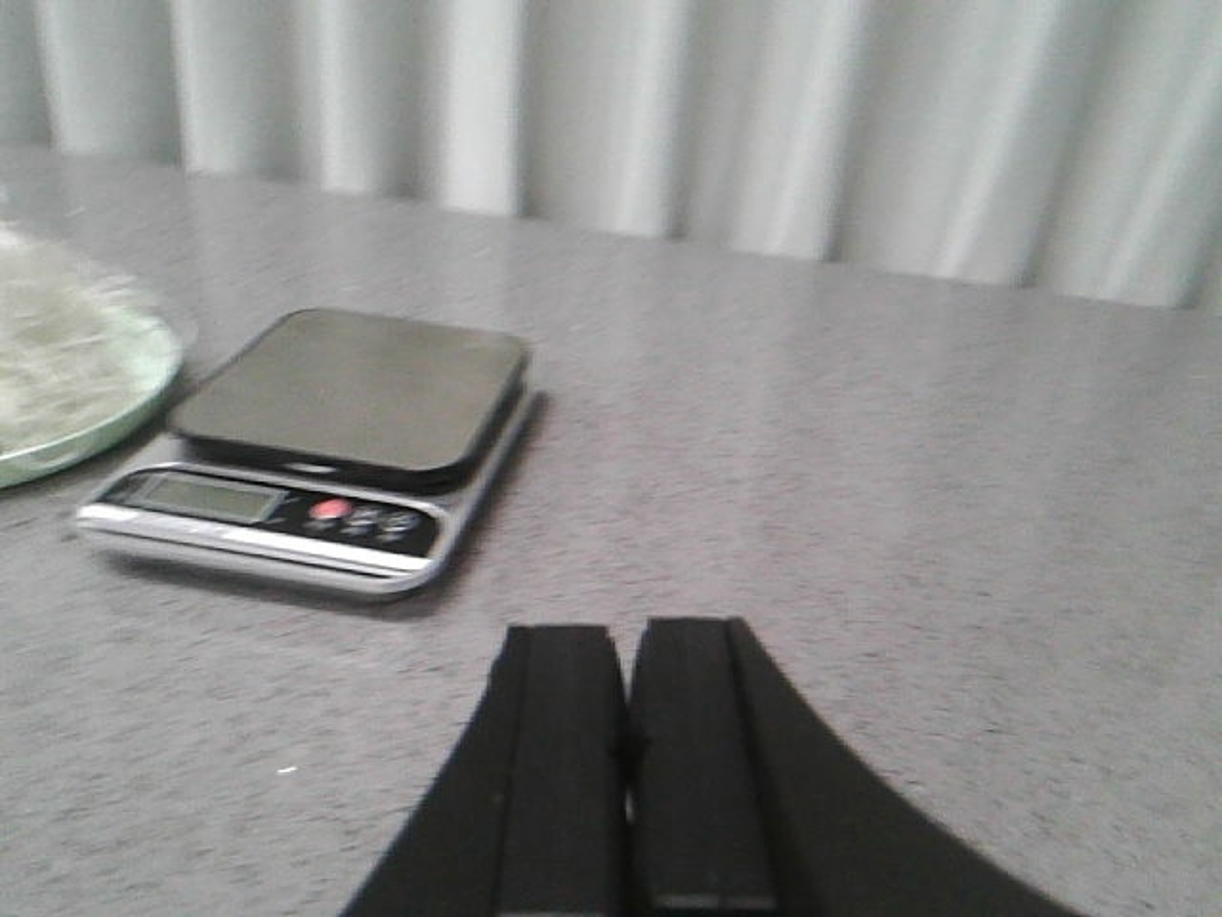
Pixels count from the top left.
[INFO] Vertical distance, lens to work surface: 10.0 inches.
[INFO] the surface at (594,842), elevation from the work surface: 7.4 inches.
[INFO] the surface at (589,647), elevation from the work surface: 7.2 inches.
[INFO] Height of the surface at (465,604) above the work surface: 0.0 inches.
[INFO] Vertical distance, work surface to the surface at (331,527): 0.9 inches.
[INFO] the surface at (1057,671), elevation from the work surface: 0.0 inches.
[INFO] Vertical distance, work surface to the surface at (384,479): 1.1 inches.
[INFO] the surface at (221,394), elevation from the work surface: 1.4 inches.
